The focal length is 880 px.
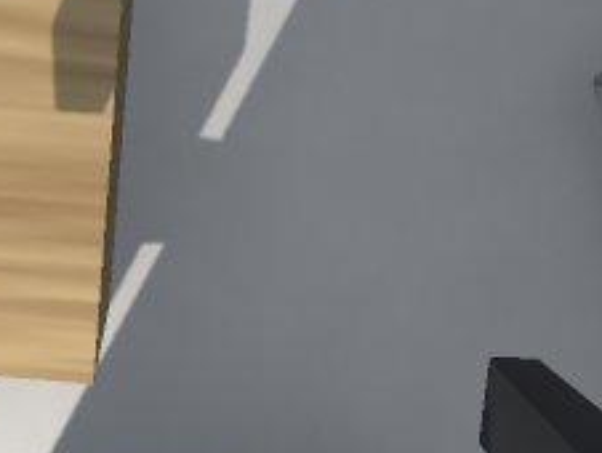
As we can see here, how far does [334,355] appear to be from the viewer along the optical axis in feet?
0.608

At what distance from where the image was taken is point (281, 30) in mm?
165

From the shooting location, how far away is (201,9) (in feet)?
0.531

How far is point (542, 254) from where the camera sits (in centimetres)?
18.5

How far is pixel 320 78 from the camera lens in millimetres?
168
